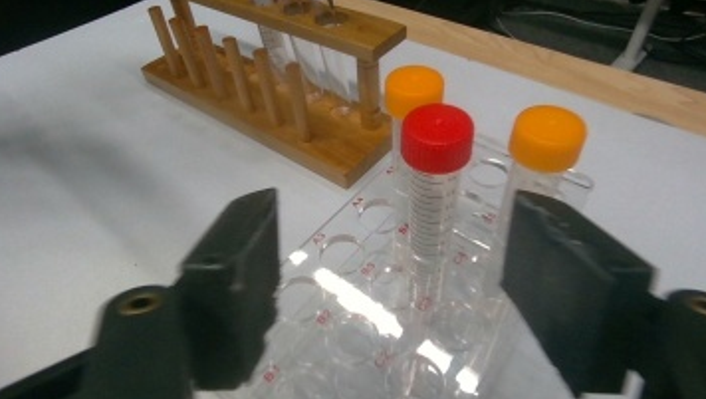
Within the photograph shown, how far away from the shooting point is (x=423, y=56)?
399 mm

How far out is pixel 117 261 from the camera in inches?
10.00

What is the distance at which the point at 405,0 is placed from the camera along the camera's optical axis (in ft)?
4.962

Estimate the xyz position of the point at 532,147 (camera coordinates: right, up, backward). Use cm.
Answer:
(5.3, 1.5, -12.7)

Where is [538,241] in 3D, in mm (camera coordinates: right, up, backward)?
(37, -8, -85)

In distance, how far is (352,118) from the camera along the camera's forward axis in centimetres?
31.3

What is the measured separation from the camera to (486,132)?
0.319 m

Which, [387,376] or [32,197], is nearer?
[387,376]

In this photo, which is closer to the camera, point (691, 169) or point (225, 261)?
point (225, 261)

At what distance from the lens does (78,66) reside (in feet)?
1.383

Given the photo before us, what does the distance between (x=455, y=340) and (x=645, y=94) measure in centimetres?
35.0

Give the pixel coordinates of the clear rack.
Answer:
(357,358)

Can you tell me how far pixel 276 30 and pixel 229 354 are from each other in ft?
0.915

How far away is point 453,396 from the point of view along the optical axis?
127 millimetres

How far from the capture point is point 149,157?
318mm

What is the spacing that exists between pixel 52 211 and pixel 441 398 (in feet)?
0.927

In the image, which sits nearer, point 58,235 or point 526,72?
point 58,235

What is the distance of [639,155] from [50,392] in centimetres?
33.7
